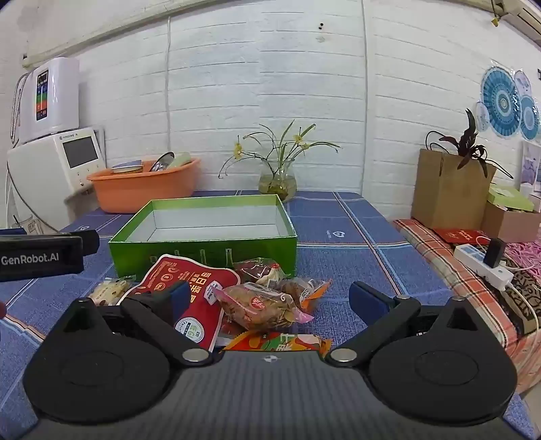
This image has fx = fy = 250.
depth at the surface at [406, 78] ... 67 cm
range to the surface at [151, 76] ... 71 cm
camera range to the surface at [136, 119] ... 77 cm
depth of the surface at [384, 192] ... 83 cm
